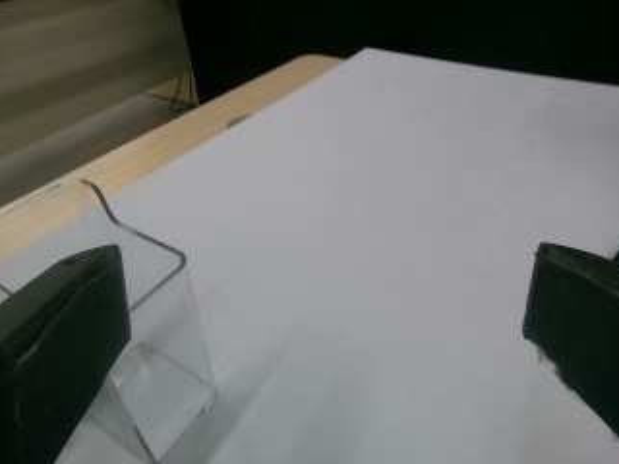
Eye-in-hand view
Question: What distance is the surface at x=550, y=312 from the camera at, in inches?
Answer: approximately 3.1 inches

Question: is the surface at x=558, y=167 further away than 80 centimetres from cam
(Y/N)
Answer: N

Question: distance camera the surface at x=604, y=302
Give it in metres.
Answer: approximately 0.067 metres

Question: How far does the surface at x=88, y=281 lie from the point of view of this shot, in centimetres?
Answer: approximately 7.1 centimetres

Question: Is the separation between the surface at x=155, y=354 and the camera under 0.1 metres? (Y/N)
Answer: N

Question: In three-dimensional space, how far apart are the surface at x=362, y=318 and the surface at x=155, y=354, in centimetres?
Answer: approximately 12.3 centimetres

